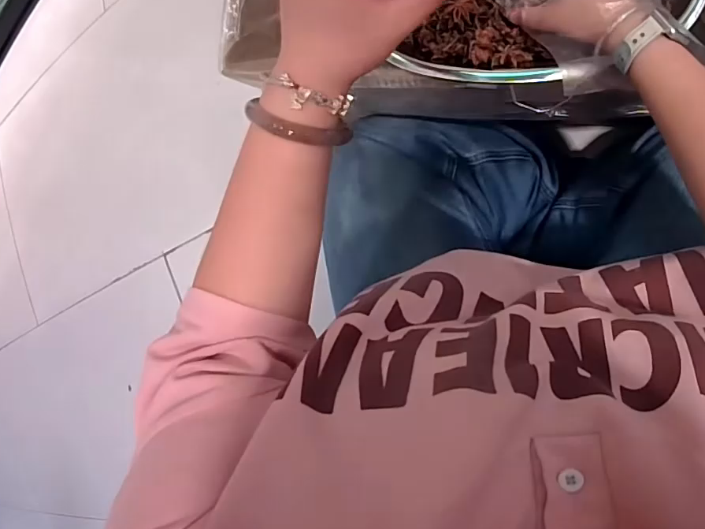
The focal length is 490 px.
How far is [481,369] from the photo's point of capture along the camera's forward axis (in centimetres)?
21.1

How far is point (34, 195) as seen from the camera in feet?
3.518

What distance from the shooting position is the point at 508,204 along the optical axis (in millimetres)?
547

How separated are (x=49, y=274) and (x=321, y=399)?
1.147 m

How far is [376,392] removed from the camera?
0.223 m

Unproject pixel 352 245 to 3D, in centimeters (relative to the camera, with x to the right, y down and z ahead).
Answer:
(0.0, -2.0, 53.3)

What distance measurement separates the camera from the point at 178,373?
26.9cm

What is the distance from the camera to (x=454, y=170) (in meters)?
0.521

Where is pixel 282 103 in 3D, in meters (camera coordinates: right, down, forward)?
(-0.040, -0.087, 0.254)

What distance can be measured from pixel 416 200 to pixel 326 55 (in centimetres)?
29.6

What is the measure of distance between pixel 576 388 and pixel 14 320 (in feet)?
4.786

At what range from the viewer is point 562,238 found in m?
0.549

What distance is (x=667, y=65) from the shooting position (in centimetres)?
24.7

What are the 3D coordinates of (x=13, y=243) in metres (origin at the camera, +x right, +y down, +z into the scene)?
(-0.975, -0.019, 1.138)

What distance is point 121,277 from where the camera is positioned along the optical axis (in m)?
0.980
